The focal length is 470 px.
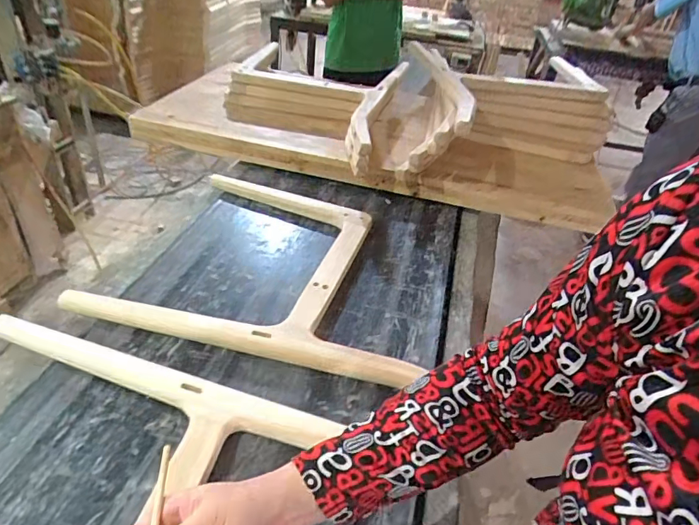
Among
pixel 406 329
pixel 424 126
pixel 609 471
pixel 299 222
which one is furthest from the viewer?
pixel 424 126

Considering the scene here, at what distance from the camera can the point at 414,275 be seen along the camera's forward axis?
100.8 centimetres

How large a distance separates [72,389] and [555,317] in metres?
0.683

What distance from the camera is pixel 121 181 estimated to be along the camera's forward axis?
8.026ft

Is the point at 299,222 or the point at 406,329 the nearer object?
the point at 406,329

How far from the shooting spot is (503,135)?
1.367m

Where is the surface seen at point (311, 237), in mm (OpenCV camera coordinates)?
(-87, -58, 1083)

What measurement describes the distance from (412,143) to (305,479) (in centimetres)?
127.3

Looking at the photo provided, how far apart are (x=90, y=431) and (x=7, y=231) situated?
1.245 metres

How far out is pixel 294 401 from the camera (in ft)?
2.374

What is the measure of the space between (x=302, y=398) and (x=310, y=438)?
8.2cm

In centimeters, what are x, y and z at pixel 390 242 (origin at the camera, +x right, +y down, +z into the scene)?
(9.5, -4.5, 109.7)

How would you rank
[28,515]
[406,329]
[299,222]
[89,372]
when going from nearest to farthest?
[28,515], [89,372], [406,329], [299,222]

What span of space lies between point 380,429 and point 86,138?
221.1 cm

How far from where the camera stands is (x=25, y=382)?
1537 millimetres

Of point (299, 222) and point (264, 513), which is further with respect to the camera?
point (299, 222)

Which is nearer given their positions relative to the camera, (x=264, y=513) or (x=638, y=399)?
(x=638, y=399)

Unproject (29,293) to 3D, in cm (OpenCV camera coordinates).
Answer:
(-120.9, 11.7, 177.0)

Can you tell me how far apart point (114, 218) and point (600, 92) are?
6.611ft

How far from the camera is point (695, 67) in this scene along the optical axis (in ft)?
6.618

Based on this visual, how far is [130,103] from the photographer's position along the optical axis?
1765mm

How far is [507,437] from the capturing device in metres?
0.402

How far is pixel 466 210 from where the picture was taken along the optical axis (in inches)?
50.13
